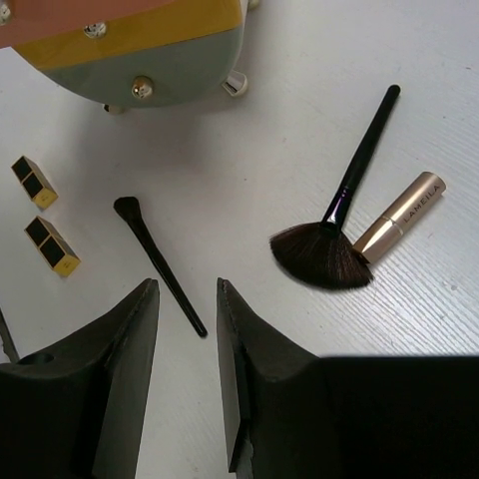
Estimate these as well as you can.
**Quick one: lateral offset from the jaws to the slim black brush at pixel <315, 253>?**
Right 9.2 cm.

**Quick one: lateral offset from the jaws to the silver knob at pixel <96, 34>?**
Left 8.4 cm.

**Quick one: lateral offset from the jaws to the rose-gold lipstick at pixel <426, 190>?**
Right 16.8 cm.

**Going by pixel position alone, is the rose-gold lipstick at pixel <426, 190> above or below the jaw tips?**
Above.

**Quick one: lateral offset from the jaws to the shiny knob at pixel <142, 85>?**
Left 5.5 cm.

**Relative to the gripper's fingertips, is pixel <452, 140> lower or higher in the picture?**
Higher.

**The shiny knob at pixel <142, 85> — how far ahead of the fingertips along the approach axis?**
27.6 cm.

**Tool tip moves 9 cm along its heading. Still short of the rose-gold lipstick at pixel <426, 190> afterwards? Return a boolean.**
True

